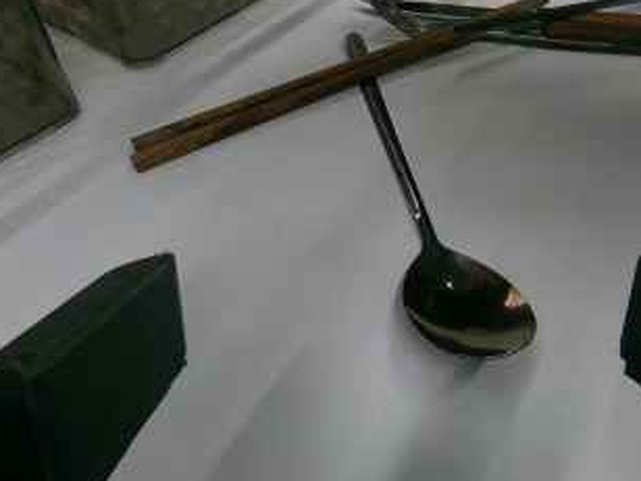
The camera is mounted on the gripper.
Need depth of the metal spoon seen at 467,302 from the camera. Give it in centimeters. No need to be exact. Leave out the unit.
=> 13
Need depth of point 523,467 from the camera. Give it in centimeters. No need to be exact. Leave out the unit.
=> 11
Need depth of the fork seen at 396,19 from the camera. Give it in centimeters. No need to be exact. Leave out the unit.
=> 24
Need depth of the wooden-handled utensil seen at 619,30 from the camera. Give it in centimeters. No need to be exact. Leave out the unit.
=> 24
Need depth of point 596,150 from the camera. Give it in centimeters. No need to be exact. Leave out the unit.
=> 19
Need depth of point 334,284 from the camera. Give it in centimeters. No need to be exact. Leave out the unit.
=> 15
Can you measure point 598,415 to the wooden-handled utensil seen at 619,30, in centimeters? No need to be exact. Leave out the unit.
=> 22
